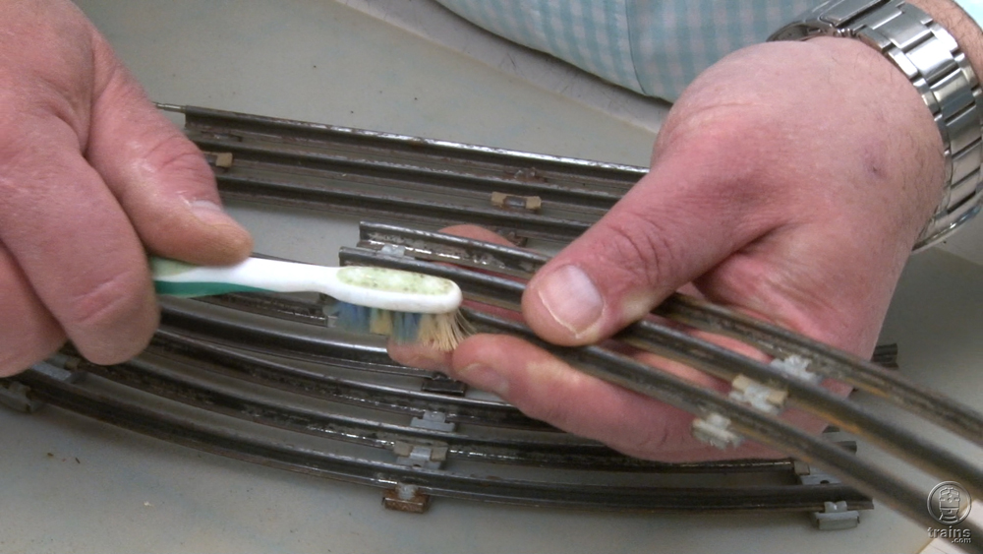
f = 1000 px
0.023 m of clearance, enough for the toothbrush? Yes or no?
Yes.
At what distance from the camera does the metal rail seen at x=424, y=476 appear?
Roughly 0.270 m.
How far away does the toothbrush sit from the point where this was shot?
Roughly 0.208 m.
